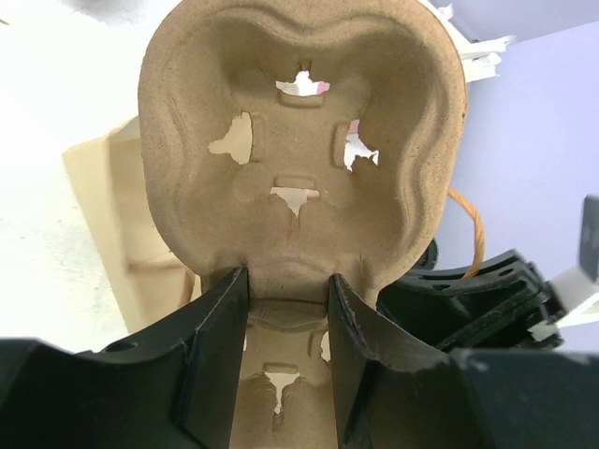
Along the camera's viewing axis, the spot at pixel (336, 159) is 0.145 meters out.
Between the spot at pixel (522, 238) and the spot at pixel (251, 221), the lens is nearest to the spot at pixel (251, 221).
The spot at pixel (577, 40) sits 0.640 meters from the camera.
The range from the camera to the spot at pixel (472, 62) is 0.431 meters.
